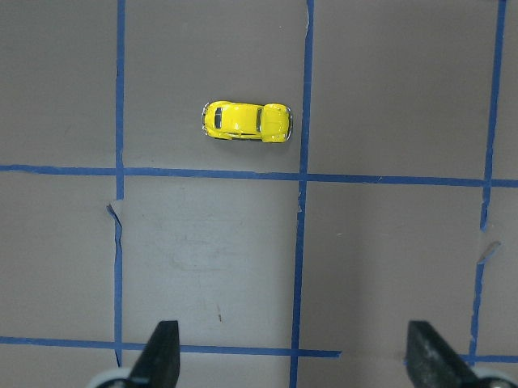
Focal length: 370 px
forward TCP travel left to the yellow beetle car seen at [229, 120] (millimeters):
300
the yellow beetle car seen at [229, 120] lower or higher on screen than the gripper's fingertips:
higher
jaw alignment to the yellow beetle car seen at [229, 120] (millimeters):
left 51, up 116
